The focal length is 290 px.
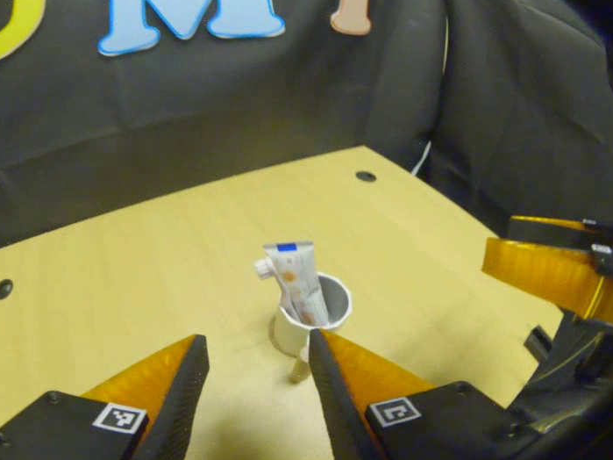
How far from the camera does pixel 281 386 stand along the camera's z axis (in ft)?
0.941

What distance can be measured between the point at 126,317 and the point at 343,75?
653mm

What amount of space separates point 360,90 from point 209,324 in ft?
2.015

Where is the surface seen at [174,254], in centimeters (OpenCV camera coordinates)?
(-21.2, 4.7, 41.5)

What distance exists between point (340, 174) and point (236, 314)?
457 millimetres

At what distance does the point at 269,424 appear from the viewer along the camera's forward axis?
0.803 feet

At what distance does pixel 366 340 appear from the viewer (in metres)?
0.368

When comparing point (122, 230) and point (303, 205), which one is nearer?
point (122, 230)

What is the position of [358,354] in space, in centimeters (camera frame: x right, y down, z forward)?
(2.7, 6.5, 11.7)

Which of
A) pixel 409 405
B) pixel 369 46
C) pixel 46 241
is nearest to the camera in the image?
pixel 409 405

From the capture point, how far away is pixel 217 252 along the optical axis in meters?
0.433

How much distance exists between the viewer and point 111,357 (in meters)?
0.259

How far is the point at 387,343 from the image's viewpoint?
365 millimetres

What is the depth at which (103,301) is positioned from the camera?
1.044ft

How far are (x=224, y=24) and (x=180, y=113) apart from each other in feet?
0.693

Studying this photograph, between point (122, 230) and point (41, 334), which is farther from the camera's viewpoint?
point (122, 230)

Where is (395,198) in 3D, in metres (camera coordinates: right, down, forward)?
(0.213, -0.080, 0.632)

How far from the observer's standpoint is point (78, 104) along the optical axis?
30.6 centimetres

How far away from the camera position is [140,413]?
57 mm

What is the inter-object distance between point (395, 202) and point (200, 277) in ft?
1.511

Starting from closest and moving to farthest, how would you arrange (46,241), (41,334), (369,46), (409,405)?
(409,405), (41,334), (46,241), (369,46)

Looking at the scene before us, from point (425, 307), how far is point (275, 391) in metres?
0.276

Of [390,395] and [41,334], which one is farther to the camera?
[41,334]
